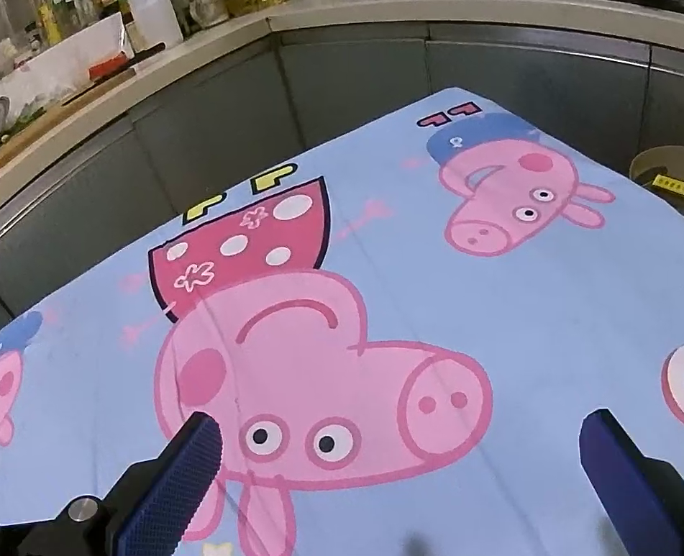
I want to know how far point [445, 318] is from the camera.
~29.8 centimeters

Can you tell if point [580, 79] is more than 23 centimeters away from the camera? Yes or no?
yes

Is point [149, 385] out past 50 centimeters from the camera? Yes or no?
no

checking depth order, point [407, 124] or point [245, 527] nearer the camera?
point [245, 527]

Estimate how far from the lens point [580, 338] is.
~26.0 centimeters

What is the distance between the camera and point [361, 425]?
~25.9 centimeters

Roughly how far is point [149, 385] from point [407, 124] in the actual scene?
~39.5 centimeters

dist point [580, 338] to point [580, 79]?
~47.7 centimeters

